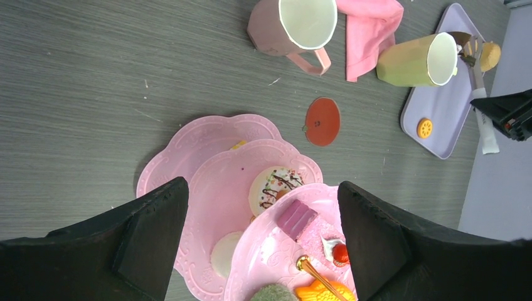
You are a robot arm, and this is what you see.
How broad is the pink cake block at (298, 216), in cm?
2.1 cm.
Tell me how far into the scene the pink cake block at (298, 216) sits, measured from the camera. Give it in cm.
20.4 cm.
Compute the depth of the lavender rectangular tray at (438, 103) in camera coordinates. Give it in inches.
24.8 in.
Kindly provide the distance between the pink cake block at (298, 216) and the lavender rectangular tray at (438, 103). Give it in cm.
59.4 cm.
